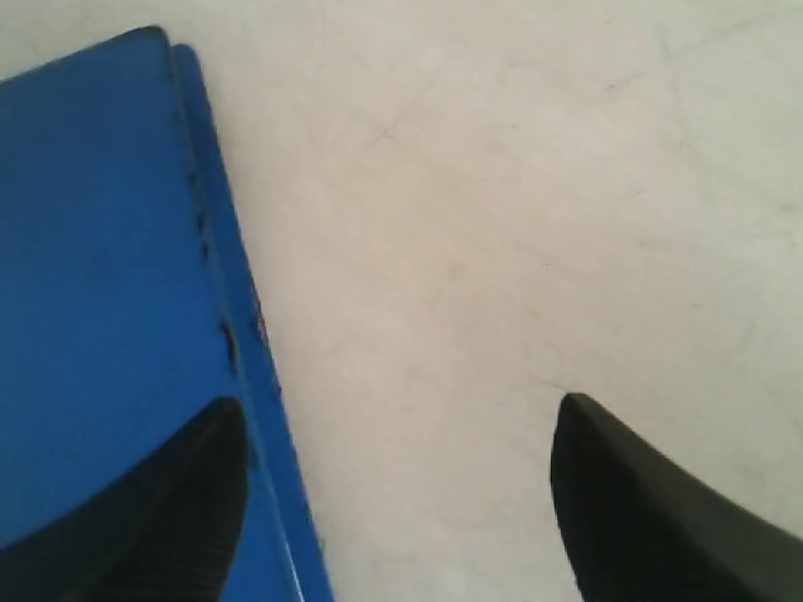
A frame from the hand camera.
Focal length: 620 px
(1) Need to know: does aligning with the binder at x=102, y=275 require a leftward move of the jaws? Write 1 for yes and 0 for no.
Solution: 1
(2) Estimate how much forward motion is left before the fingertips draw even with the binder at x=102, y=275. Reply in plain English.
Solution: The binder at x=102, y=275 is 7.5 cm ahead.
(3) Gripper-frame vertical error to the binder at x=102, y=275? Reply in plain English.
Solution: I'd say 0.6 cm up.
